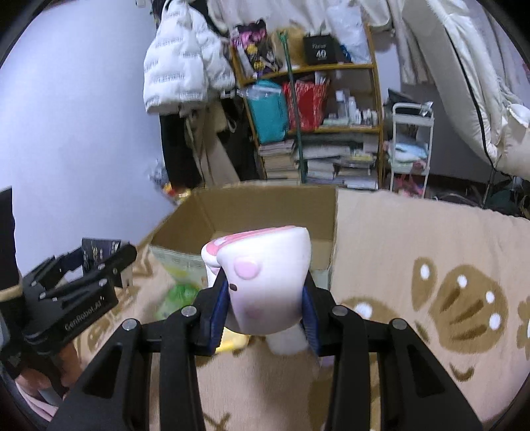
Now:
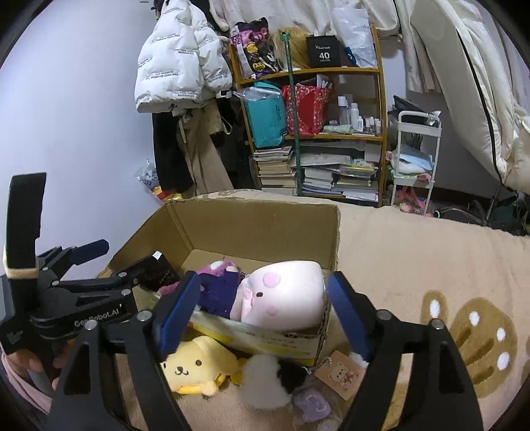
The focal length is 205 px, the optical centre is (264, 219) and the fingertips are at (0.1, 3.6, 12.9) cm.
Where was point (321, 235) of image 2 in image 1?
[323, 212]
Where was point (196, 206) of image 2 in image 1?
[217, 194]
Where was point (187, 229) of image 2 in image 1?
[210, 214]
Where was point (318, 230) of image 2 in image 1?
[321, 208]
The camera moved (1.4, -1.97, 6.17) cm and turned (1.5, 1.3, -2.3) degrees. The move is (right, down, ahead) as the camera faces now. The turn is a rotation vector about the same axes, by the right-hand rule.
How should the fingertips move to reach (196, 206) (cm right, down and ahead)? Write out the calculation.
In image 1: (217, 194)
Lens distortion: too large to triangulate
Depth by eye ≈ 27.8 cm
Right of the camera ≈ -9.6 cm
Down from the camera ≈ -1.9 cm
Offset = (right, down, depth) − fingertips = (-9.6, -1.9, 27.8) − (0.1, 3.6, 12.9) = (-9.7, -5.5, 14.9) cm
If I closed now, would that point be between the fingertips? no
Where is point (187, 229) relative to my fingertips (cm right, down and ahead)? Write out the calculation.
In image 1: (210, 214)
Lens distortion: too large to triangulate
Depth by eye ≈ 32.0 cm
Right of the camera ≈ -12.6 cm
Down from the camera ≈ 1.6 cm
Offset = (right, down, depth) − fingertips = (-12.6, 1.6, 32.0) − (0.1, 3.6, 12.9) = (-12.7, -2.0, 19.1) cm
If I closed now, would that point be between the fingertips? no
